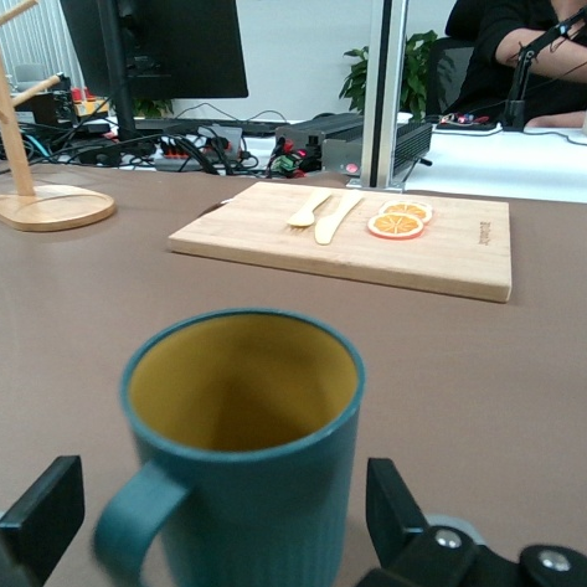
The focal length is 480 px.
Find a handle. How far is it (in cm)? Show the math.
Pixel: (135, 514)
Edge pixels: (106, 567), (164, 471)
Size in pixels = √((164 - 106)² + (567 - 471)²) = 112 px
Actual size ≈ 3.0 cm
Depth = focal length · actual size / size in pixels = 480 · 3.0 / 112 = 12.9 cm
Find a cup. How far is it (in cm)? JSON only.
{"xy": [241, 400], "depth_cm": 21.4}
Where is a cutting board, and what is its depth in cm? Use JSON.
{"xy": [458, 257], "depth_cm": 43.7}
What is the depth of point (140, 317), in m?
0.395
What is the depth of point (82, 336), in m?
0.370
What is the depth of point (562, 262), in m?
0.460
